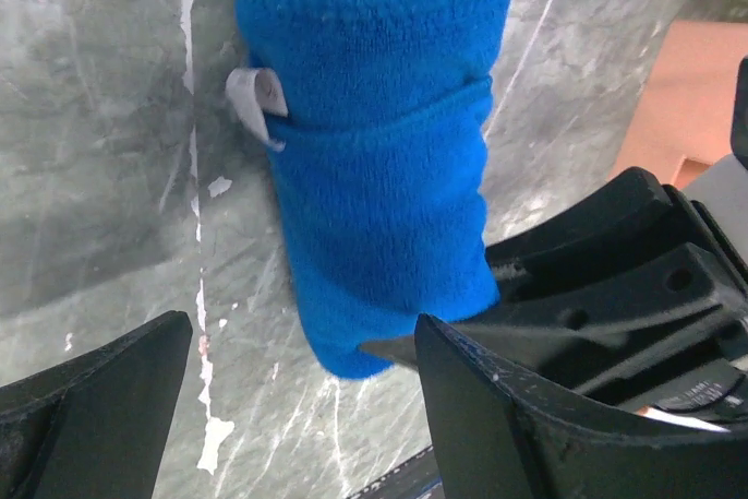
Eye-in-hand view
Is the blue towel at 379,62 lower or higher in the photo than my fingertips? higher
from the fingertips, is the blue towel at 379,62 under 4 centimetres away nope
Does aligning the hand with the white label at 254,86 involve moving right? nope
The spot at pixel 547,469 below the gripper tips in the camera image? yep
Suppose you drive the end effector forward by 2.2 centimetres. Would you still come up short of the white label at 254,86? yep
